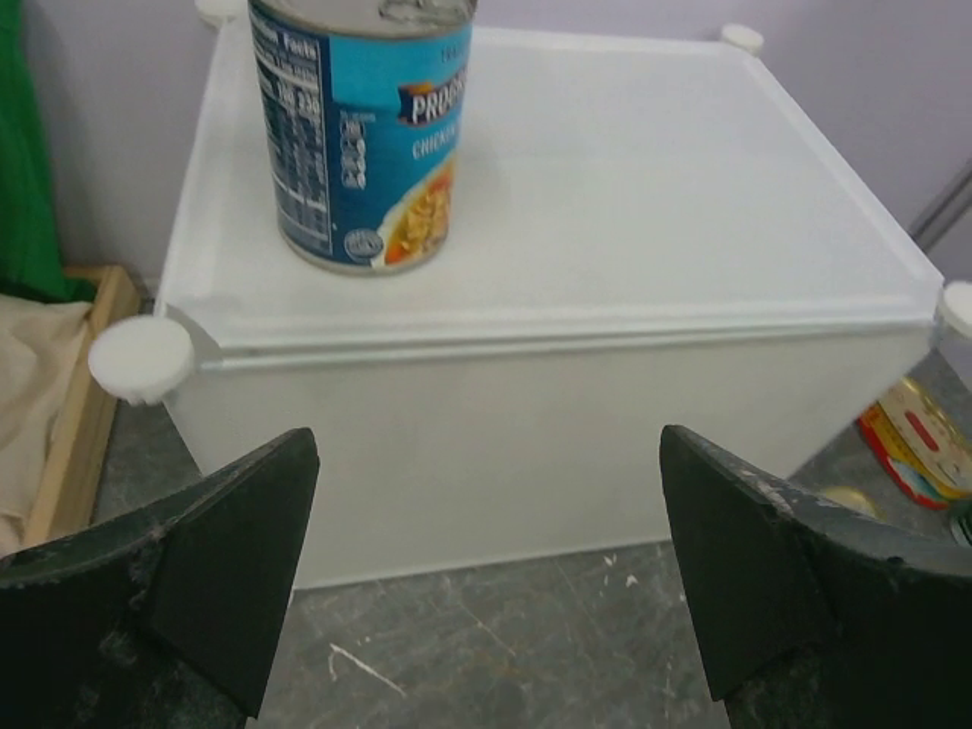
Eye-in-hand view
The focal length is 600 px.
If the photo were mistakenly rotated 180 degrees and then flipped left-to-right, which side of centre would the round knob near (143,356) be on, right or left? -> left
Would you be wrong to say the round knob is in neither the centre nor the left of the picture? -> yes
